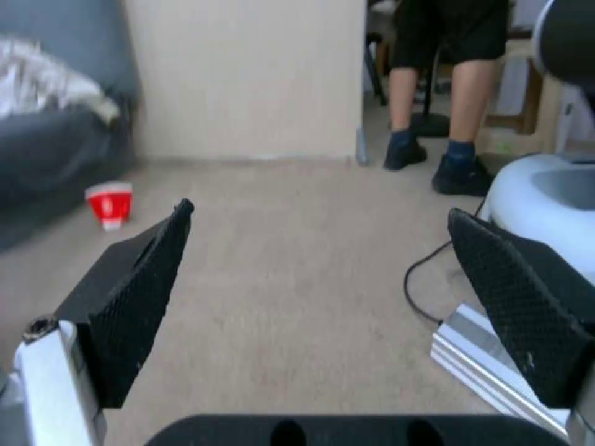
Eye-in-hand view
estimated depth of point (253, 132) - 154 centimetres
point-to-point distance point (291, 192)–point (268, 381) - 74 centimetres
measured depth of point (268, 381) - 57 centimetres
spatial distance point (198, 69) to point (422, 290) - 126 centimetres
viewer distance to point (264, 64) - 143 centimetres
